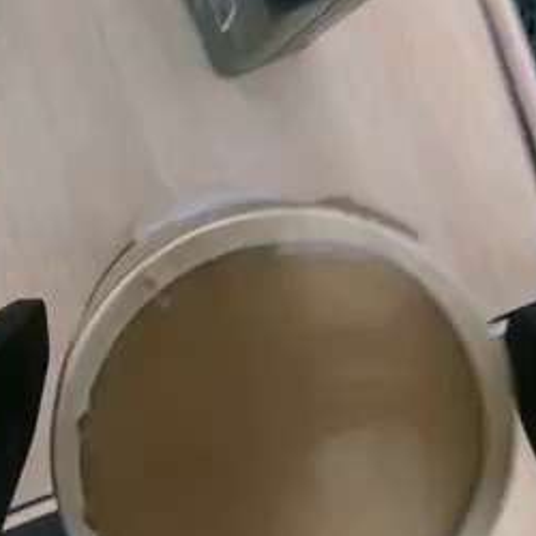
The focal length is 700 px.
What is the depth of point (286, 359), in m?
0.09
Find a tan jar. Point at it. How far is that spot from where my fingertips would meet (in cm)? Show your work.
Where the fingertips would meet: pixel (283, 337), depth ≈ 10.9 cm
Tan jar: pixel (281, 404), depth ≈ 8.8 cm
Forward = object depth - fingertip depth = 8.8 - 10.9 = -2.1 cm
Right of the fingertips ≈ -0.2 cm
Down from the fingertips ≈ 0.5 cm
Total distance = sqrt(forward^2 + right^2 + down^2) = sqrt((-2.1)^2 + (-0.2)^2 + 0.5^2) = 2.2 cm
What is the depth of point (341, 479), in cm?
8.9
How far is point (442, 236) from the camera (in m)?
0.20
